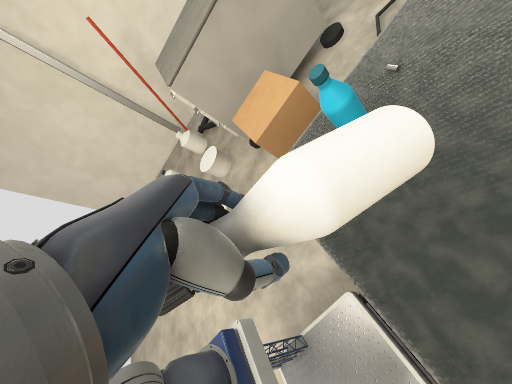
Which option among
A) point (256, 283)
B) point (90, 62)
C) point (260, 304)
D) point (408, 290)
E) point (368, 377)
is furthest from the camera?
point (90, 62)

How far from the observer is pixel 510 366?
289 mm

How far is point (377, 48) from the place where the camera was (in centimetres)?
60.7

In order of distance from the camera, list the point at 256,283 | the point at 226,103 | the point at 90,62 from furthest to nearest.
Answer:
the point at 90,62
the point at 226,103
the point at 256,283

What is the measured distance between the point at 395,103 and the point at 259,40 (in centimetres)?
159.6

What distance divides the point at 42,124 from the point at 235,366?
4539mm

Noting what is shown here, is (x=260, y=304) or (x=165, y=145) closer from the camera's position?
(x=260, y=304)

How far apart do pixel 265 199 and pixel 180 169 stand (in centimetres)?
377.9

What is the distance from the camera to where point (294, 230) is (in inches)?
4.95

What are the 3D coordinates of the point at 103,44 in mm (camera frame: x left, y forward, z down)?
(2215, 3001, -2143)

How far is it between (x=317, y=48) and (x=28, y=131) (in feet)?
14.152

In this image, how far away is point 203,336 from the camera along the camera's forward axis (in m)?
1.912

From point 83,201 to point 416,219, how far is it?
5289mm

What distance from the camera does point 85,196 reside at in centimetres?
408.7

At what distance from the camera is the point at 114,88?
3.334 metres

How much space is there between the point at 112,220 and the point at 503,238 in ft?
1.695

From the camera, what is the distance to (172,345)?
7.204 feet

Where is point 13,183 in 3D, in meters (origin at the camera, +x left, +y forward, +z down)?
(4.090, 3.484, -0.143)

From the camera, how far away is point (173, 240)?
2.94 inches

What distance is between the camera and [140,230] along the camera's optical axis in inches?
2.59

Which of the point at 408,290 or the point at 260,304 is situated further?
the point at 260,304

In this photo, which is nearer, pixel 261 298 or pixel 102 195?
pixel 261 298

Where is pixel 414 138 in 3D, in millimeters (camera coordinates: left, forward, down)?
(-112, 146, -38)
